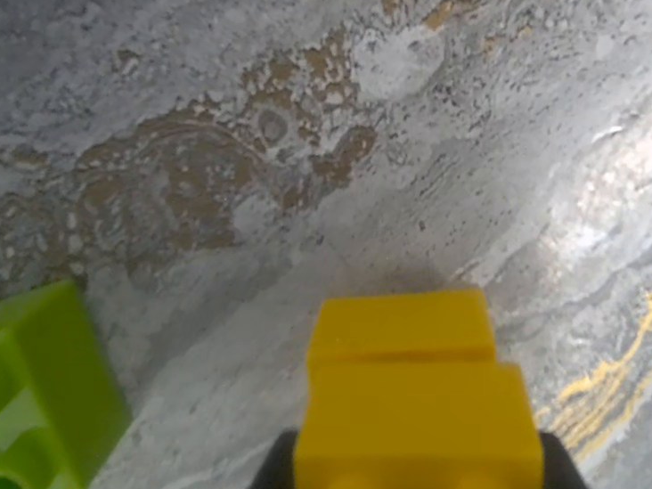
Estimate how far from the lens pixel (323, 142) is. About 107 millimetres
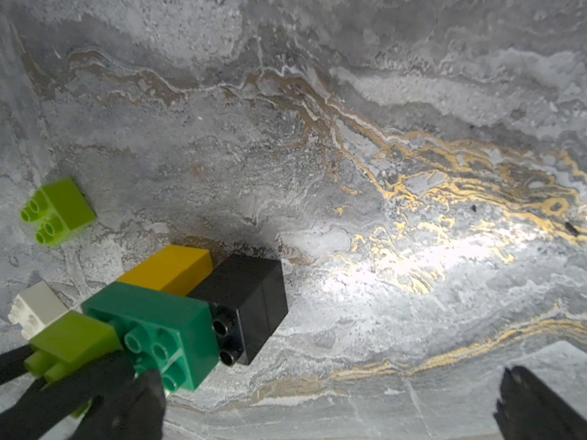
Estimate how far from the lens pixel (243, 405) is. About 267 millimetres
